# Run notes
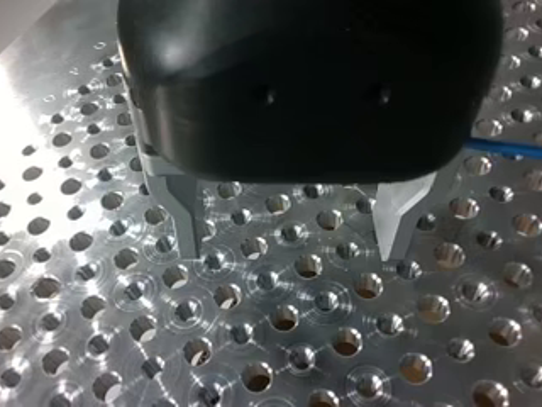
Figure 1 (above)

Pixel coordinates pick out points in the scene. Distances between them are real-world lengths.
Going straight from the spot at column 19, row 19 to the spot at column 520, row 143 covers 10.5 inches.
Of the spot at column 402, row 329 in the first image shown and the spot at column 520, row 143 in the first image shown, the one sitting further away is the spot at column 520, row 143 in the first image shown.
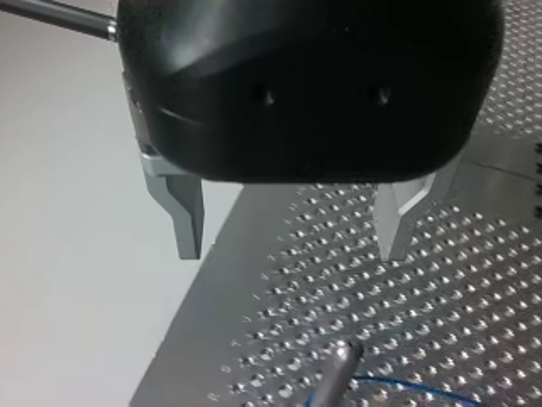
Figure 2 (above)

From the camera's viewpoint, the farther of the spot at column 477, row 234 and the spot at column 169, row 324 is the spot at column 477, row 234.
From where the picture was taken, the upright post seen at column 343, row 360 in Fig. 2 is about 7.7 inches away.
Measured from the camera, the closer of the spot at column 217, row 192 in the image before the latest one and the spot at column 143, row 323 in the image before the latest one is the spot at column 143, row 323 in the image before the latest one.
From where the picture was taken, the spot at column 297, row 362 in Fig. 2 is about 14.0 inches away.
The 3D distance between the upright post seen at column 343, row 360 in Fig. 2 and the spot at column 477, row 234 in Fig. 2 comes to 11.7 inches.
